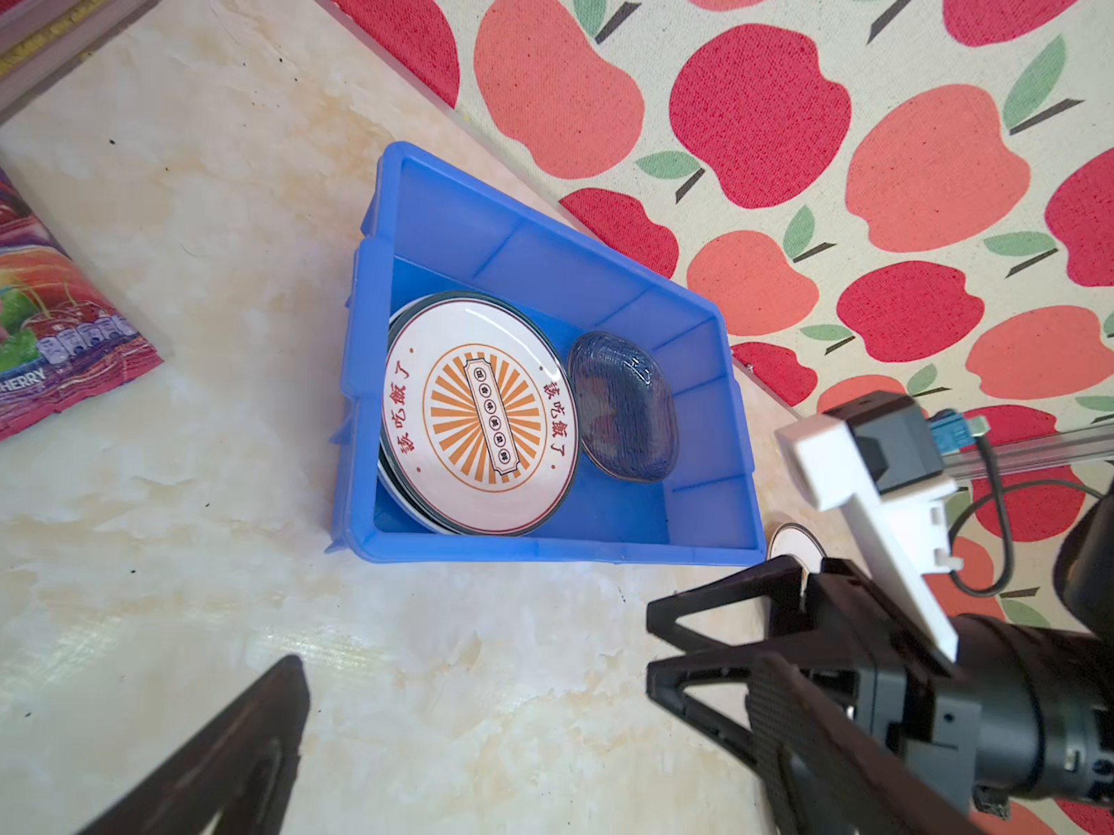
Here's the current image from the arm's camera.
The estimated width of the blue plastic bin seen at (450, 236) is twenty-four centimetres.
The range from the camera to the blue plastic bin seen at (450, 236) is thirty-seven centimetres.
